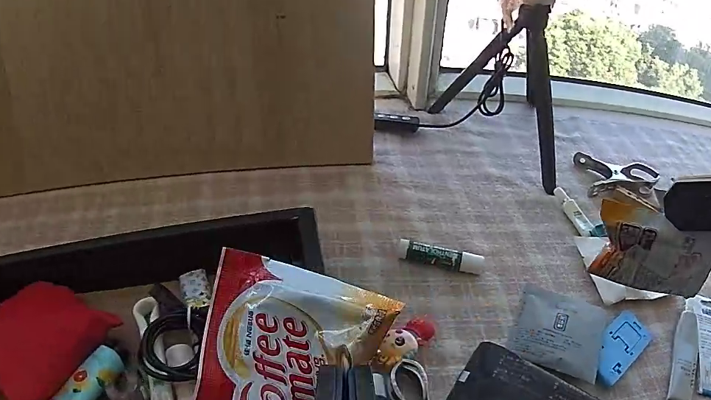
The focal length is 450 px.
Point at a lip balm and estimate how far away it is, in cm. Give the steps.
Pixel: (454, 260)
Edge pixels: (397, 247), (483, 266)
Size in the image = √((483 - 397)² + (266 - 247)²) = 88 px
Real size ≈ 7.0 cm
Distance from the camera = focal length · real size / size in the image = 450 · 7.0 / 88 = 35.8 cm
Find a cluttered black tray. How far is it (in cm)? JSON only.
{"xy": [126, 260], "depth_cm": 32.3}
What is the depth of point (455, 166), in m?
0.45
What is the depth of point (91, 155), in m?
0.41
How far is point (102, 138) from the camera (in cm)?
39.7
